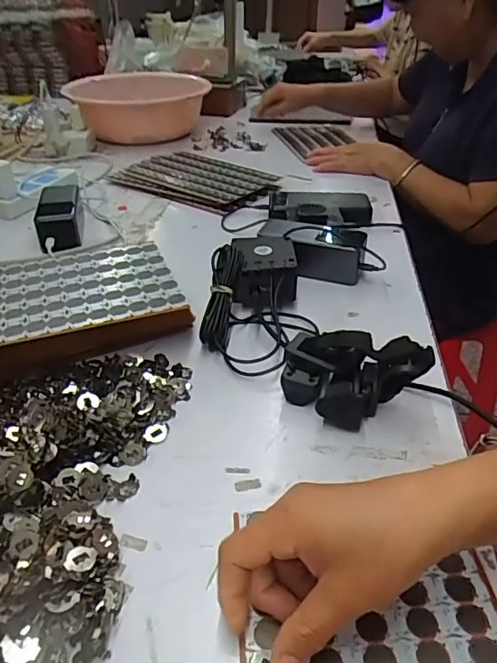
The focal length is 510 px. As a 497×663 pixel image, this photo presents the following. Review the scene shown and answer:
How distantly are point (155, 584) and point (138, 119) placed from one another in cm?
101.7

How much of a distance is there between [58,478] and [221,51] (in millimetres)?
1580

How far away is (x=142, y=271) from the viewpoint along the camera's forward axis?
1.748ft

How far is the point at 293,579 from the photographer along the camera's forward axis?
303 mm

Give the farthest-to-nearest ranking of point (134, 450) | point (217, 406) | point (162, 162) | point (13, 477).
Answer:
1. point (162, 162)
2. point (217, 406)
3. point (134, 450)
4. point (13, 477)

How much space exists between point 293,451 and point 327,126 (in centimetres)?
100.5

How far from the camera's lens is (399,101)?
1.18m

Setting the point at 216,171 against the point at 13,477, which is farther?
the point at 216,171

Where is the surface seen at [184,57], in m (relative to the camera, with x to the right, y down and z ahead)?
(-0.196, -0.841, 1.557)

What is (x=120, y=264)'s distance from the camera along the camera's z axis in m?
0.55

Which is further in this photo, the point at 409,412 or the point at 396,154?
the point at 396,154

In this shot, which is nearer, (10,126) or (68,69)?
(10,126)

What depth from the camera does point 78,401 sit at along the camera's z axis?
421mm

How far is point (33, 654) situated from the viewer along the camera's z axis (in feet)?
0.91

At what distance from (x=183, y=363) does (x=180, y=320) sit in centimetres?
4.2

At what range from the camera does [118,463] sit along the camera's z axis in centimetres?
39.8

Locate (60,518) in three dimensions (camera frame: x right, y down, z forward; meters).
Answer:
(-0.126, 0.125, 0.339)

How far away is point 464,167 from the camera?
856mm

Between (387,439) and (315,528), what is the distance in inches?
6.45

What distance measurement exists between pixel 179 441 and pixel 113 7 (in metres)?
1.74

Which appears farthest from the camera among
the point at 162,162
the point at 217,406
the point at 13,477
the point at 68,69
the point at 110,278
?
the point at 68,69

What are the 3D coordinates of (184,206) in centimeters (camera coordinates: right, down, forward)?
(-10.4, -20.4, 82.8)

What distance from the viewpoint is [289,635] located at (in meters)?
0.27
